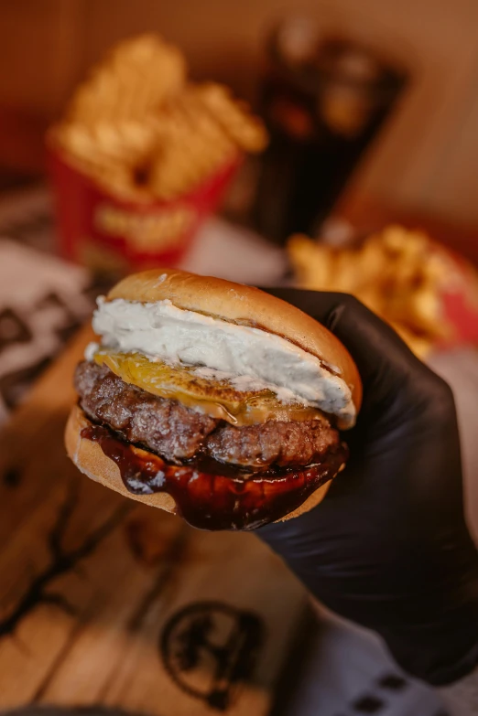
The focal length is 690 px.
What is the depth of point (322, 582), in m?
0.340
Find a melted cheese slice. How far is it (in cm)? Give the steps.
Pixel: (203, 391)
Opposite edges: (93, 358), (322, 419)
Size in the image = sqrt((322 - 93)^2 + (419 - 358)^2) = 237 px
Actual size ≈ 8.8 cm
Distance from the camera = focal length * actual size / size in the image = 690 * 8.8 / 237 = 25.6 cm
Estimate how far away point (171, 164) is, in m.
0.461
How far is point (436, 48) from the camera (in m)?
0.589
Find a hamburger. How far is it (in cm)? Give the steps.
Pixel: (211, 400)
Opposite edges: (81, 362), (345, 447)
Size in the image = sqrt((345 - 81)^2 + (447 - 362)^2) = 277 px
Actual size ≈ 10.4 cm
Distance from the camera = focal length * actual size / size in the image = 690 * 10.4 / 277 = 25.9 cm
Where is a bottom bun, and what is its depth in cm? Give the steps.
Pixel: (156, 499)
Opposite edges: (68, 450), (312, 507)
Size in the image = sqrt((312 - 68)^2 + (507 - 450)^2) = 251 px
Actual size ≈ 9.6 cm
Distance from the camera = focal length * actual size / size in the image = 690 * 9.6 / 251 = 26.4 cm
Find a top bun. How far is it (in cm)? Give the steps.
Pixel: (243, 313)
Opposite edges: (127, 276), (356, 368)
Size in the image = sqrt((356 - 127)^2 + (368 - 276)^2) = 247 px
Actual size ≈ 9.1 cm
Distance from the camera = focal length * actual size / size in the image = 690 * 9.1 / 247 = 25.4 cm
